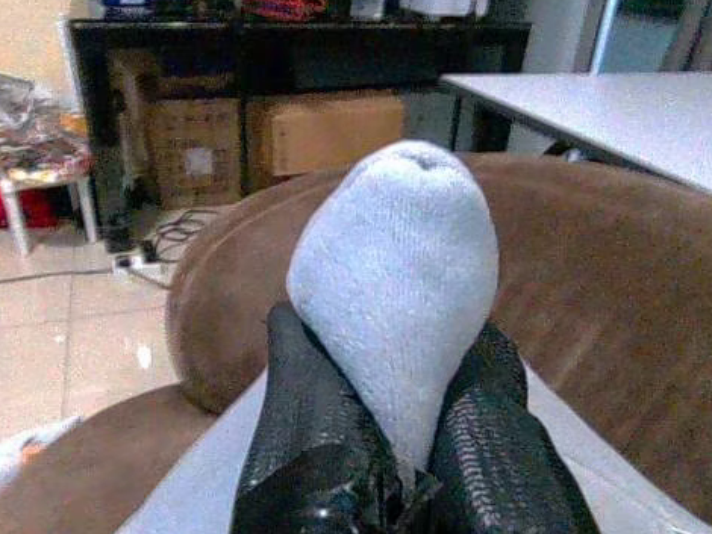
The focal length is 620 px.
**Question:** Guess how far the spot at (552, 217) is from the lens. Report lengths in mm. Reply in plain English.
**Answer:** Looks like 577 mm.

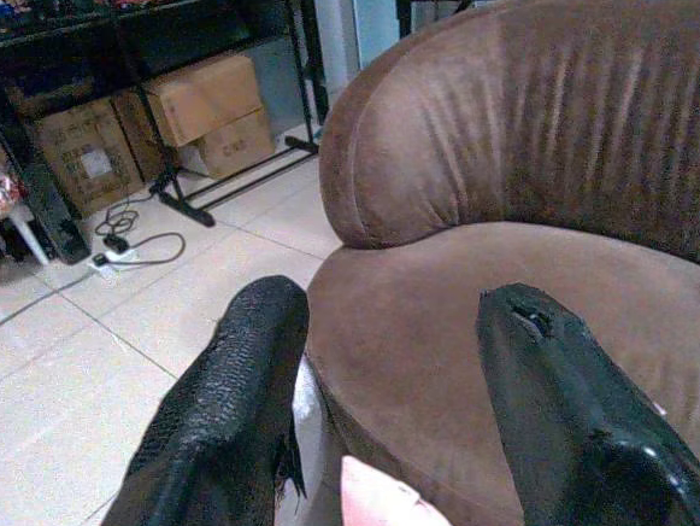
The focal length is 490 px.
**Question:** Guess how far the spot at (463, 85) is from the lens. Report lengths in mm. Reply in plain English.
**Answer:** Looks like 794 mm.

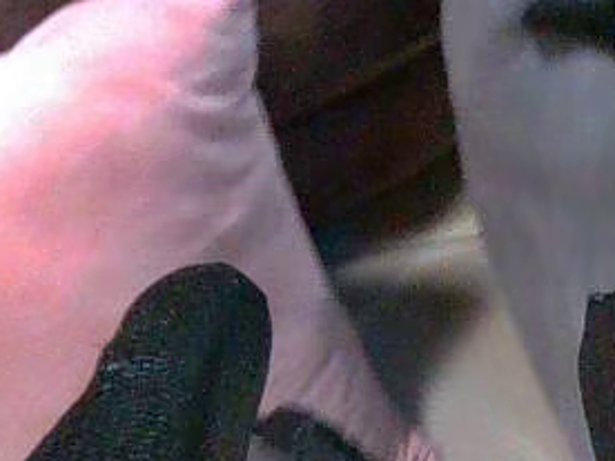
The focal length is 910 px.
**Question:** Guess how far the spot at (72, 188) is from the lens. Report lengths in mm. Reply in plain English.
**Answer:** Looks like 305 mm.

